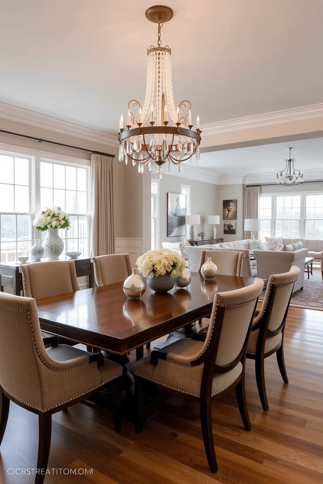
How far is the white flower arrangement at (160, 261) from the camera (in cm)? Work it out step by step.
Endpoints: (135, 263), (185, 262)
Physical size ≈ 36.5 cm
Size in pixels = √((185 - 135)² + (263 - 262)²) = 50 px
Focal length ≈ 350 px
Depth = focal length · physical size / size in pixels = 350 · 36.5 / 50 = 255.5 cm
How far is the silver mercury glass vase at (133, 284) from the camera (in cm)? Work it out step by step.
Endpoints: (134, 268), (134, 297)
Physical size ≈ 21.1 cm
Size in pixels = 297 - 268 = 29 px
Depth = focal length · physical size / size in pixels = 350 · 21.1 / 29 = 254.7 cm
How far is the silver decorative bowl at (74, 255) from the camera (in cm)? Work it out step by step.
Endpoints: (65, 254), (81, 254)
Physical size ≈ 22.0 cm
Size in pixels = 81 - 65 = 16 px
Depth = focal length · physical size / size in pixels = 350 · 22.0 / 16 = 481.2 cm
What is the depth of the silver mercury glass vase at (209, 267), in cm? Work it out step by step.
Endpoints: (208, 256), (208, 278)
Physical size ≈ 20.5 cm
Size in pixels = 278 - 256 = 22 px
Depth = focal length · physical size / size in pixels = 350 · 20.5 / 22 = 326.1 cm
